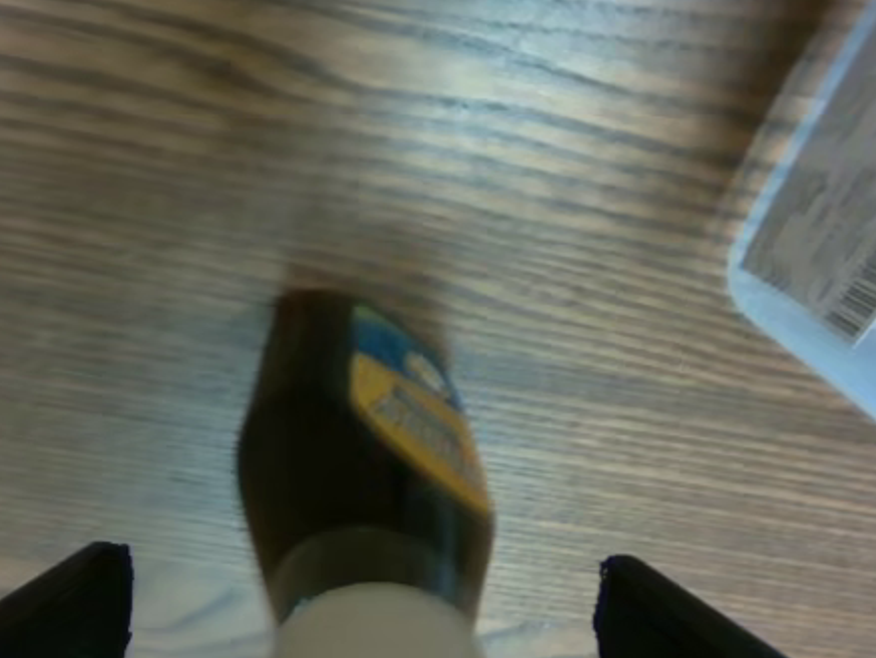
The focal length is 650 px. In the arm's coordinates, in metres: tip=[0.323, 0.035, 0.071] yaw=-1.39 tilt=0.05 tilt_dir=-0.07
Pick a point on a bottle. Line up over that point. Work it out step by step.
Bottle: at (361, 476)
Going straight down, the gripper lands at: (354, 358)
Gap right in the picture ≈ 0.000 m
Gap up in the picture ≈ 0.013 m (measured in the arm's xy plane; from this camera angle, the point appears below the landing spot)
Picture right, in the arm's axes = (cos(yaw), sin(yaw)) = (cos(-1.39), sin(-1.39)) = (0.180, -0.984)
Picture up, in the arm's axes = (-sin(yaw), cos(yaw)) = (0.984, 0.180)
Move = gap right × picture right + gap up × picture up = 0.000 × (0.180, -0.984) + 0.013 × (0.984, 0.180) = (0.013, 0.002) m
Target = tip + move = (0.323, 0.035) + (0.013, 0.002) = (0.336, 0.037) m
Distance to move = √(0.013² + 0.002²) = 0.013 m
Lined up to begin with (within 0.02 m)? 0.013 < 0.02, so yes
